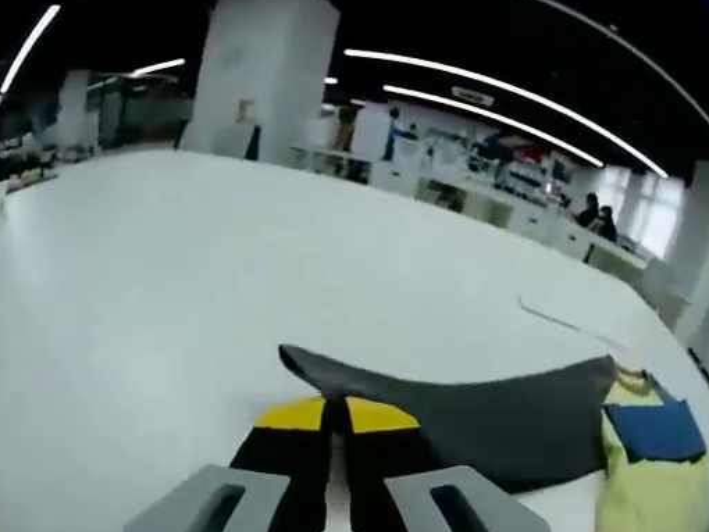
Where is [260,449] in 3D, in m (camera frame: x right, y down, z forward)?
(-0.026, 0.052, 0.069)

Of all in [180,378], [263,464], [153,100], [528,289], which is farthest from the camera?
[153,100]

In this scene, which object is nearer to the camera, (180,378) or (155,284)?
(180,378)

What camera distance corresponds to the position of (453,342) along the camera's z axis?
0.306 metres

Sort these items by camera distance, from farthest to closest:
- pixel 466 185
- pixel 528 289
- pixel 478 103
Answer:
pixel 478 103 → pixel 466 185 → pixel 528 289

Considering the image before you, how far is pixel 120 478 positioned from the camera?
97mm

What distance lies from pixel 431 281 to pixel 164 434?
0.391 metres

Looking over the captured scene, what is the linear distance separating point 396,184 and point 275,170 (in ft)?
4.572

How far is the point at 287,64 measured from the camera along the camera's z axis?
222.2 centimetres

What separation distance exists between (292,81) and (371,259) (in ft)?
8.848

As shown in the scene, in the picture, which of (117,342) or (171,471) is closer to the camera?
(171,471)

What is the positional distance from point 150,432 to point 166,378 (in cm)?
5.1

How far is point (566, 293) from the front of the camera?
53.2 cm

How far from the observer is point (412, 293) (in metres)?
0.388

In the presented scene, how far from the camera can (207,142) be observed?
53.96 inches

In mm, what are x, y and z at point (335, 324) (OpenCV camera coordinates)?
(-19, 59, 296)

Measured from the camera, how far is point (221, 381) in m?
0.196

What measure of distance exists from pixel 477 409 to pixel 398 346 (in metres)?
0.101

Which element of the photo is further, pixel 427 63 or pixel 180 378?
pixel 427 63

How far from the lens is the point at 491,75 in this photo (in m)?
3.890

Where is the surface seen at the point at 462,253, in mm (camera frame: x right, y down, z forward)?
(225, -27, 588)

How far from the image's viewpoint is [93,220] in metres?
0.382

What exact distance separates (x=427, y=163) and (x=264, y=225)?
6.830ft
